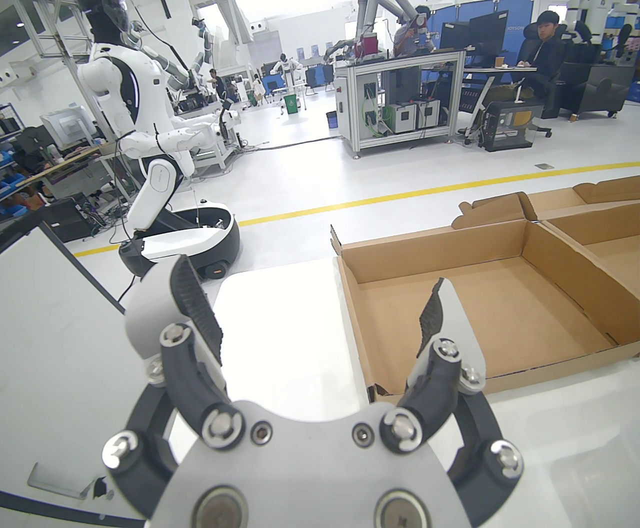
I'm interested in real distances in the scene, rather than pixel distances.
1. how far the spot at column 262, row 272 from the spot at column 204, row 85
Approx. 4.00 m
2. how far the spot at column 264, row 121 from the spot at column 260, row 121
Approx. 0.12 m
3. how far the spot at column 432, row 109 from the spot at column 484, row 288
Approx. 3.03 m
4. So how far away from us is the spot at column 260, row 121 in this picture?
Approx. 5.10 m
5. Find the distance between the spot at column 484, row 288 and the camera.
Approx. 0.36 m
